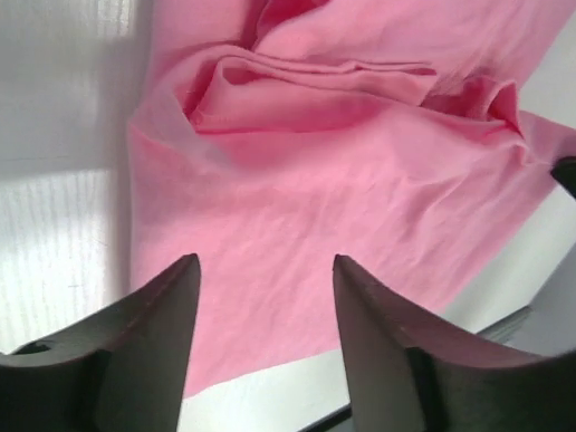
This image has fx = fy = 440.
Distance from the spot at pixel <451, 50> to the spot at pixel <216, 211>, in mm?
Approximately 127 millimeters
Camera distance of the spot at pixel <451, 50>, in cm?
Approximately 19.7 centimeters
